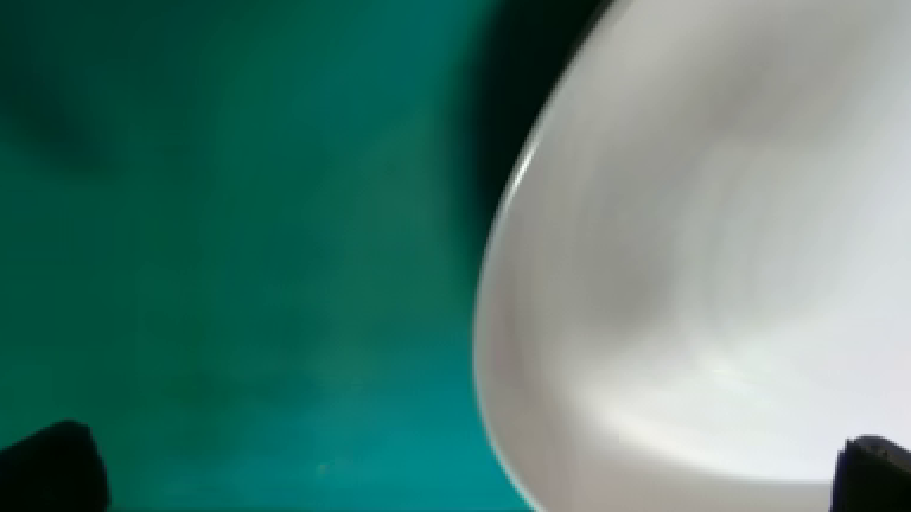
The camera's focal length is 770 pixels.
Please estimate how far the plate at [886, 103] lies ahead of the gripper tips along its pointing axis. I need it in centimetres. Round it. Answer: 4 cm
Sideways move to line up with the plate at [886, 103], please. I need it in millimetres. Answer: right 63 mm
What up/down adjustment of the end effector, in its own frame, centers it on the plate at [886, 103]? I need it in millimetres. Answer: up 34 mm
